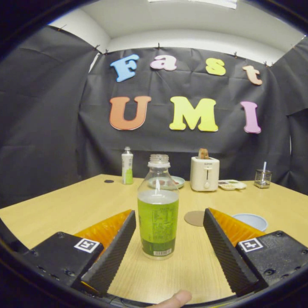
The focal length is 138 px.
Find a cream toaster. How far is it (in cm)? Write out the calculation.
Pixel: (204, 173)
Opposite edges: (190, 173), (218, 174)
Size in the image = sqrt((218 - 190)^2 + (174 - 173)^2) = 28 px
True size: about 13.1 cm
Distance from the camera = focal length * true size / size in the image = 138 * 13.1 / 28 = 64.6 cm
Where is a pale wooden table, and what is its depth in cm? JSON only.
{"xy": [73, 205], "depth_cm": 33.2}
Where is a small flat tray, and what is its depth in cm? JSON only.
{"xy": [231, 185], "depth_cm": 65.6}
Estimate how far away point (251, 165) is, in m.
0.89
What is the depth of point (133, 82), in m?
0.91
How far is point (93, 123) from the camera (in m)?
0.86
